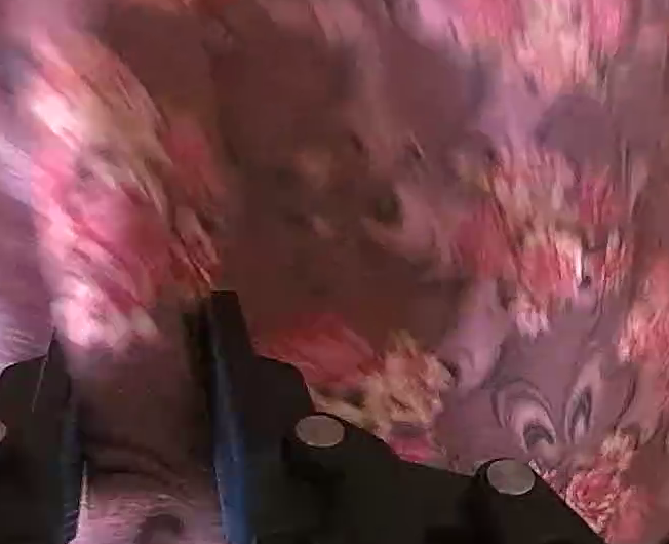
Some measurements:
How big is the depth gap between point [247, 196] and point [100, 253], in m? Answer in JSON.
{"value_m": 0.052}
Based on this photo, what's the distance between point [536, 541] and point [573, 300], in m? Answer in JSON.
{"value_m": 0.128}
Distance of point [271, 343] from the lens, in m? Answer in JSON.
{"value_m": 0.146}
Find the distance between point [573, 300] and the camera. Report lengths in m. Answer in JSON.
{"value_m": 0.186}
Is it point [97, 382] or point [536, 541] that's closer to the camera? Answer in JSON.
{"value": "point [536, 541]"}
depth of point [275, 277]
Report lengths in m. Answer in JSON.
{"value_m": 0.148}
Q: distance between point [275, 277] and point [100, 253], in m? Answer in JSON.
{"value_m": 0.058}
